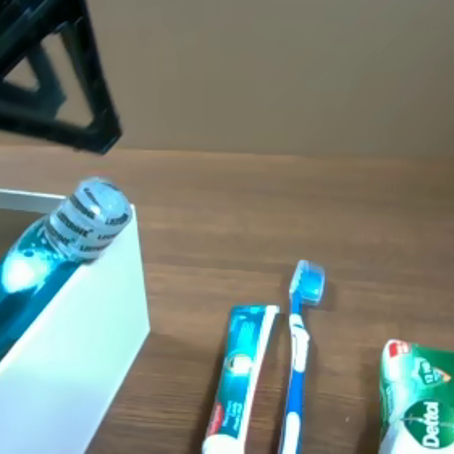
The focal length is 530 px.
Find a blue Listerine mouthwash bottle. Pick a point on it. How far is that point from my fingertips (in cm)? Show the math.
Where the fingertips would meet: pixel (247, 353), depth ≈ 9.5 cm
Blue Listerine mouthwash bottle: pixel (65, 241), depth ≈ 25.1 cm
Forward = object depth - fingertip depth = 25.1 - 9.5 = 15.6 cm
Right of the fingertips ≈ -8.8 cm
Down from the fingertips ≈ 0.4 cm
Total distance = √(forward² + right² + down²) = √(15.6² + (-8.8)² + 0.4²) = 17.9 cm
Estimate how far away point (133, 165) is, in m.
0.611
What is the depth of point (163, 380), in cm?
32.6
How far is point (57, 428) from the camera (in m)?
0.250
